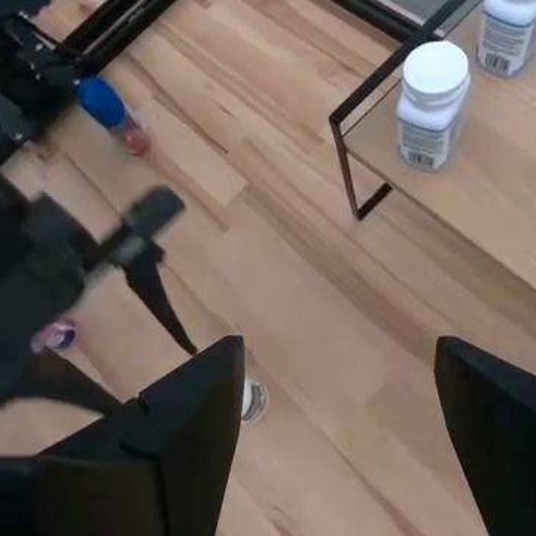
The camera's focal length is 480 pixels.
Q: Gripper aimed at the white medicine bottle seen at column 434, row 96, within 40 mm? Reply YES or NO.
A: NO
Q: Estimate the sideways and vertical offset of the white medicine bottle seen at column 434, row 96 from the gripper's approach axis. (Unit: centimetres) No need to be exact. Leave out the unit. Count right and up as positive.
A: (7, 5)
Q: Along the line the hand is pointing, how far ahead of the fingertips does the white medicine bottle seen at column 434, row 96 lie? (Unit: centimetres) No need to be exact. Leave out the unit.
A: 22
